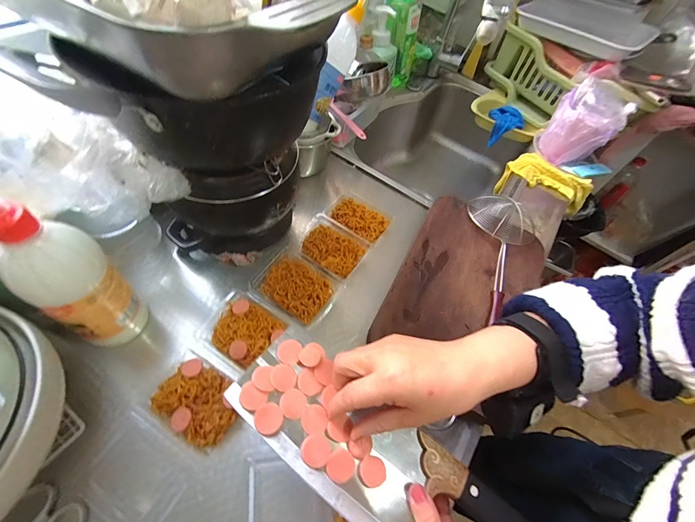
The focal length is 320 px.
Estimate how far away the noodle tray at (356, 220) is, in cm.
57.9
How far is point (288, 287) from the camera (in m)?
0.46
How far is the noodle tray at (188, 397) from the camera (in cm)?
37.4
